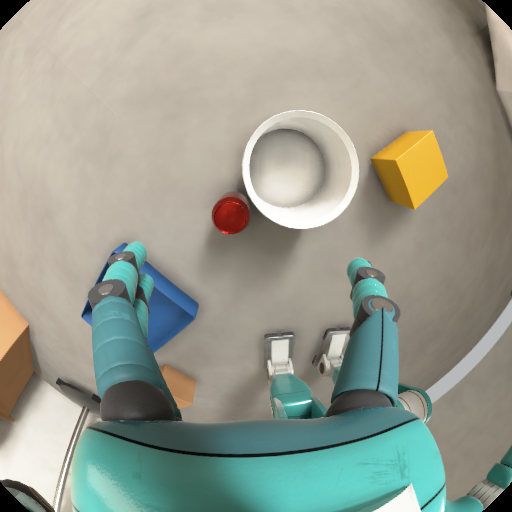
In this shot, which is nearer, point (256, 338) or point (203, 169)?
point (203, 169)

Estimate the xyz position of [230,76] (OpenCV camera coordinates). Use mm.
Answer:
(-54, -381, 318)

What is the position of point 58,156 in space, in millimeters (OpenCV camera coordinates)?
(-548, -276, 333)

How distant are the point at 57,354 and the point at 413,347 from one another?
1963 mm

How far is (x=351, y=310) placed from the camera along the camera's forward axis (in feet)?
1.979

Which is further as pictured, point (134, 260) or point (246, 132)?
point (246, 132)

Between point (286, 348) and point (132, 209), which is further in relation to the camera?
point (286, 348)

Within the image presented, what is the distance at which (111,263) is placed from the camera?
8.7cm

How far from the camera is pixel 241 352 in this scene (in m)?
0.649

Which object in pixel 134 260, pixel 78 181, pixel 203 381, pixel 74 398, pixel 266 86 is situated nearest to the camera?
pixel 134 260

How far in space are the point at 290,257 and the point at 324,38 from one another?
0.576 metres

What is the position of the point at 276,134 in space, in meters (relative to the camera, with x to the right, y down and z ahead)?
(0.043, -0.255, 0.379)

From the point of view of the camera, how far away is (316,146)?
39.3 centimetres

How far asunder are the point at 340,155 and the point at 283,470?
0.395 m

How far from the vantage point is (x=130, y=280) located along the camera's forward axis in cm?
8.2

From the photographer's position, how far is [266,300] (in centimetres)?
55.9

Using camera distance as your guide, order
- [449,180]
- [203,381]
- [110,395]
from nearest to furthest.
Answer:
[110,395]
[449,180]
[203,381]

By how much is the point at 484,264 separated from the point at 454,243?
1.545ft

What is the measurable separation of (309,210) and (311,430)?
393 mm

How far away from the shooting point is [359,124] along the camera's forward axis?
1.221ft

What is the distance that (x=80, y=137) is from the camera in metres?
0.327

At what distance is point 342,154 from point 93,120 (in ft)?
1.885

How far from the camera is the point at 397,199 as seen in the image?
0.413 metres
